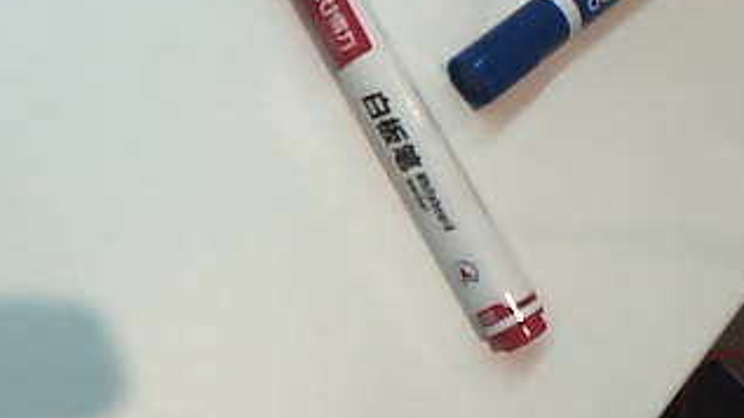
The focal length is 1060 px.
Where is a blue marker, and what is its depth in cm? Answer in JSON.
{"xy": [503, 55], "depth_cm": 26.9}
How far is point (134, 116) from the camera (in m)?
0.255
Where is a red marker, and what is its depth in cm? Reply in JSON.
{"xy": [414, 153], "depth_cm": 25.9}
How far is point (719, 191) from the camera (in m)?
0.291
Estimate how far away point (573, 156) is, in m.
0.282
